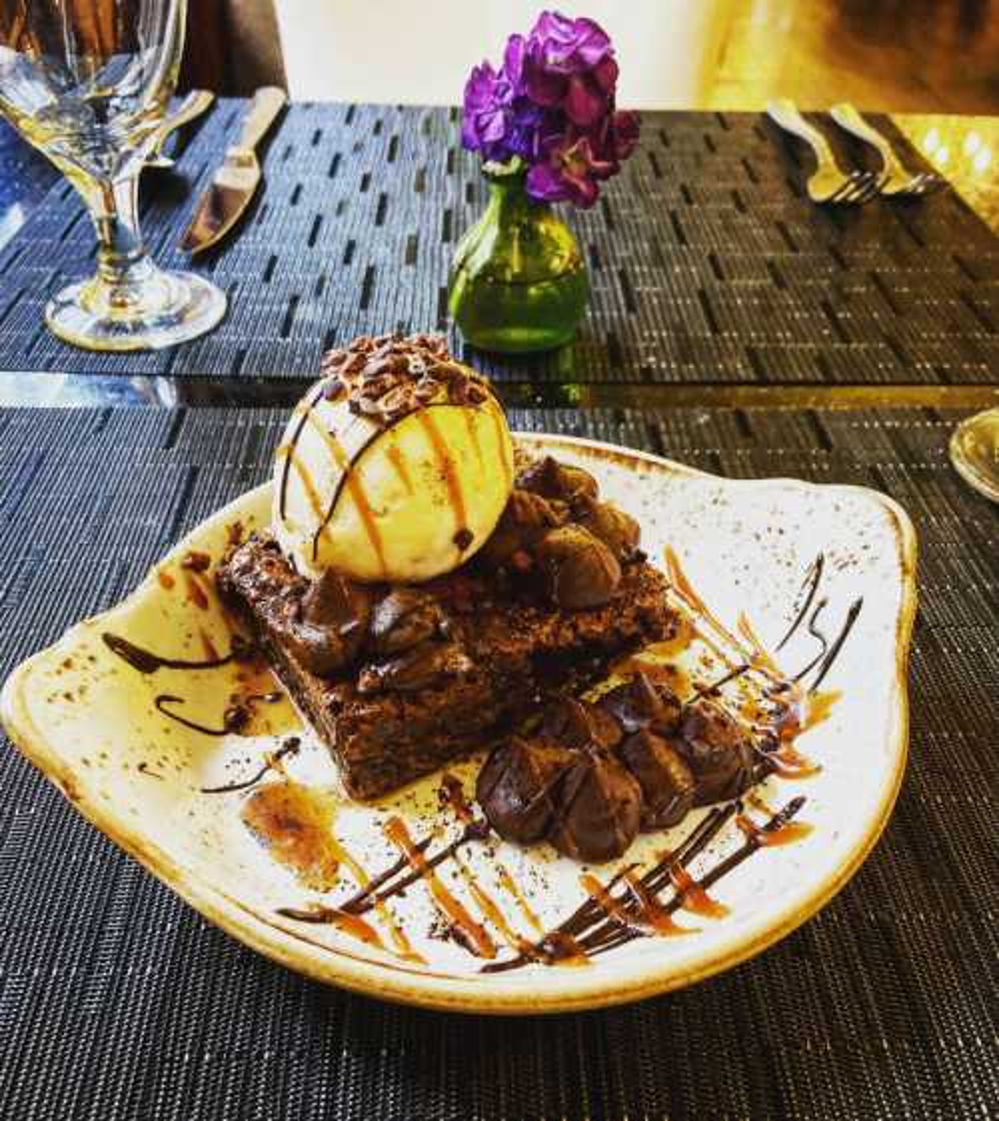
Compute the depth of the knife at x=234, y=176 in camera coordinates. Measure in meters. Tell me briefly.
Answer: The depth is 0.963m.
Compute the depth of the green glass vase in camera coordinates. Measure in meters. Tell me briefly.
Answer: The depth is 0.798m.
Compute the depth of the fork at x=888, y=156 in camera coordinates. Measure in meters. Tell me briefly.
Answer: The depth is 1.009m.
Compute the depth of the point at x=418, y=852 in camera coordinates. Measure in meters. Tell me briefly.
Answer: The depth is 0.571m.
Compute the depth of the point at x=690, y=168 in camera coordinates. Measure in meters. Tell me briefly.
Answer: The depth is 1.019m.
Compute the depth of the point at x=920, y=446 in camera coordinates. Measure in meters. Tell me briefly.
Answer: The depth is 0.767m.
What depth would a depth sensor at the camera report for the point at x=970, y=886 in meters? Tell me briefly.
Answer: 0.565m, roughly.
